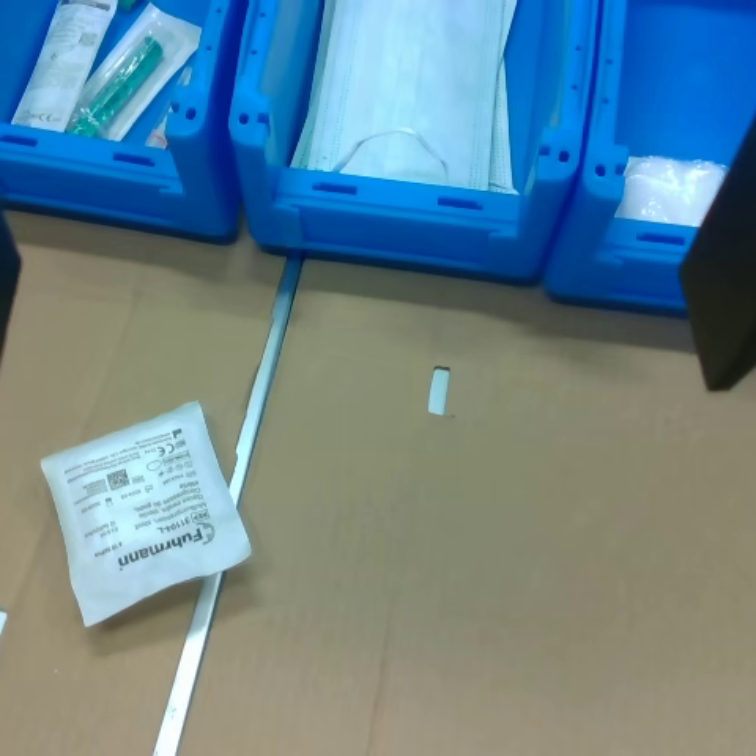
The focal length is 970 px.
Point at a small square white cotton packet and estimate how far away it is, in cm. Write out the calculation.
Location: (145, 512)
Edges: (65, 543), (225, 482)
Apparent size = sqrt((225 - 65)**2 + (543 - 482)**2) = 171 px
True size ~ 7.1 cm
Distance from the camera = focal length * true size / apparent size = 970 * 7.1 / 171 = 40.3 cm
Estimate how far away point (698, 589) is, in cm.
41.8
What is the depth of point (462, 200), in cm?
45.8
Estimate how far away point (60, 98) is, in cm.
54.0
